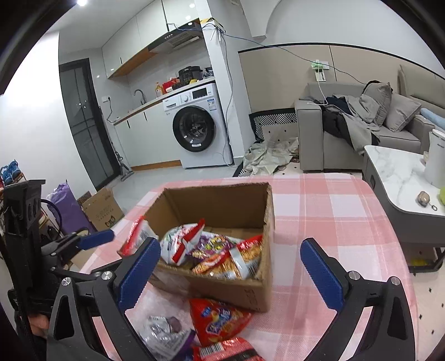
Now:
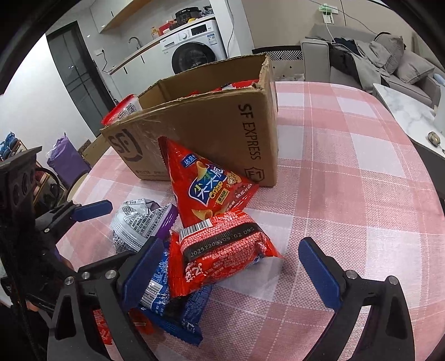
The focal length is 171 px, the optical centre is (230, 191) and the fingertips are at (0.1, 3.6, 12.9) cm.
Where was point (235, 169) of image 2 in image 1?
[238, 306]
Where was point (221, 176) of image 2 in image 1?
[228, 318]
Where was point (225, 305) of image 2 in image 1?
out of view
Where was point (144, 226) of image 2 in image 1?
[172, 344]
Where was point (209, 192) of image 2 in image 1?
[220, 327]
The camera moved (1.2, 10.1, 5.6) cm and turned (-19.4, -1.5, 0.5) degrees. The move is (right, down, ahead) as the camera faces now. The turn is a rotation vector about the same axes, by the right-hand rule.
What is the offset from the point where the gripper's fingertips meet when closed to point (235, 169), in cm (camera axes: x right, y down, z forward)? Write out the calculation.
Match in image 1: (238, 306)
Lens distortion: too large to triangulate
Depth ~ 16.9 cm
Right of the camera = (x - centre x) * depth / focal length = (235 - 230) * 16.9 / 171 = 0.5 cm
Down from the camera = (y - centre y) * depth / focal length = (169 - 191) * 16.9 / 171 = -2.2 cm
Offset = (right, down, depth) - fingertips = (0.5, -2.2, 16.9) - (0.1, 3.6, 12.9) = (0.4, -5.8, 4.0) cm
Is that point where the fingertips would close? no
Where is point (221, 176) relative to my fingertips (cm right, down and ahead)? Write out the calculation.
Match in image 1: (228, 318)
Lens distortion: too large to triangulate
Depth ~ 14.9 cm
Right of the camera = (x - centre x) * depth / focal length = (221 - 230) * 14.9 / 171 = -0.8 cm
Down from the camera = (y - centre y) * depth / focal length = (176 - 191) * 14.9 / 171 = -1.3 cm
Offset = (right, down, depth) - fingertips = (-0.8, -1.3, 14.9) - (0.1, 3.6, 12.9) = (-0.9, -4.9, 2.0) cm
Is that point where the fingertips would close? no
